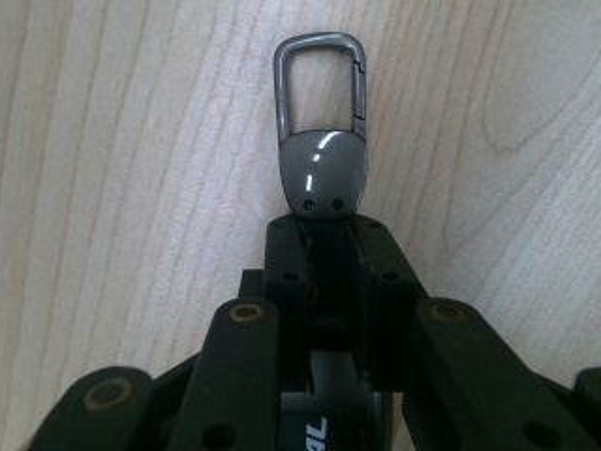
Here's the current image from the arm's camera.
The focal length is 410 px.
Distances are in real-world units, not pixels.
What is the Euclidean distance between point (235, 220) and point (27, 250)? Approx. 62mm
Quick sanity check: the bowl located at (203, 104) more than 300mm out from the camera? The camera can't see the bowl from here.
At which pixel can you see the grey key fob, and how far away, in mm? (322, 173), 84mm
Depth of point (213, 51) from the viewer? Approx. 98mm
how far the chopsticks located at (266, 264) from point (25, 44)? I can't find the chopsticks in this picture.
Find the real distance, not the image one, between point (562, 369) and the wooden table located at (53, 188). Approx. 150mm
